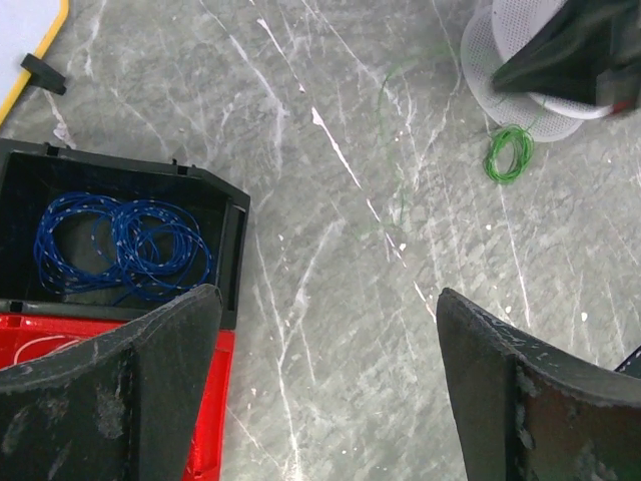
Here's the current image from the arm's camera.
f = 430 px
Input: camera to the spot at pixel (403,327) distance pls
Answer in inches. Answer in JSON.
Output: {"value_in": 17.3}
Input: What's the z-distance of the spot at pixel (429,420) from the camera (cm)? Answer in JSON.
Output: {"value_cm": 42.5}
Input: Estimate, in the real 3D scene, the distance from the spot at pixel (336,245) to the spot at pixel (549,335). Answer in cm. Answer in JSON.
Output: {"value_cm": 27.0}
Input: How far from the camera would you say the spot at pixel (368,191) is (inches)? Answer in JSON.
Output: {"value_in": 18.1}
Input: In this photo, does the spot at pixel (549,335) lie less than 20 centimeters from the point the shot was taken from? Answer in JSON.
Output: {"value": false}
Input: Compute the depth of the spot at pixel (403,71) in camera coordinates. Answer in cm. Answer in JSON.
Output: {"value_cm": 50.2}
